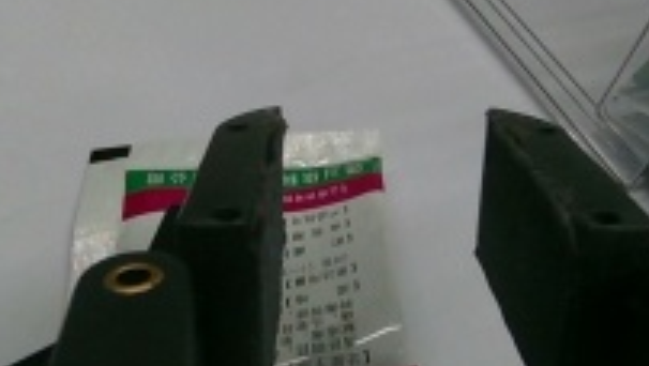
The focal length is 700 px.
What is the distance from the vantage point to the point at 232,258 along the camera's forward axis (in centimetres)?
7.5

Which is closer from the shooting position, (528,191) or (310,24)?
(528,191)

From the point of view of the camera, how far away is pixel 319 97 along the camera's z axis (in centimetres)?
19.1

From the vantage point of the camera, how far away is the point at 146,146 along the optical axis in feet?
0.563

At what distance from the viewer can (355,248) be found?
160 mm

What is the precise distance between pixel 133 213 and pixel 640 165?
0.127 metres

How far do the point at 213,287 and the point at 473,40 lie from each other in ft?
0.533

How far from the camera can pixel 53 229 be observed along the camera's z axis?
154 mm

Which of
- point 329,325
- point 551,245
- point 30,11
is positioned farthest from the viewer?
point 30,11

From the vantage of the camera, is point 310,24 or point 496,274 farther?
point 310,24

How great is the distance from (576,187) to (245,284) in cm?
4.0

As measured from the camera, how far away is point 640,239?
74 millimetres

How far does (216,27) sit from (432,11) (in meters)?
0.070

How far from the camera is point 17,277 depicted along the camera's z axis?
5.75 inches

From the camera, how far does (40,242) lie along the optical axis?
0.152m

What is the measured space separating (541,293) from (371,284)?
0.072 metres

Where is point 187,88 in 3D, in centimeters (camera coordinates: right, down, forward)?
(-3.7, -2.6, 18.5)

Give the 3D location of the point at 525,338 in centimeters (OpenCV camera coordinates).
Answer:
(2.5, 1.9, 8.9)

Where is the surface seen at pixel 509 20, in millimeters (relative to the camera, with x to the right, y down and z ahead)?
(59, -52, 219)

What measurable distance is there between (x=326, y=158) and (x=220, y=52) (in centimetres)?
4.7

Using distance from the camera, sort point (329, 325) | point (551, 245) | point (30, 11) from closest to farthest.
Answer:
point (551, 245) → point (329, 325) → point (30, 11)

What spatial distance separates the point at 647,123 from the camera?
168mm
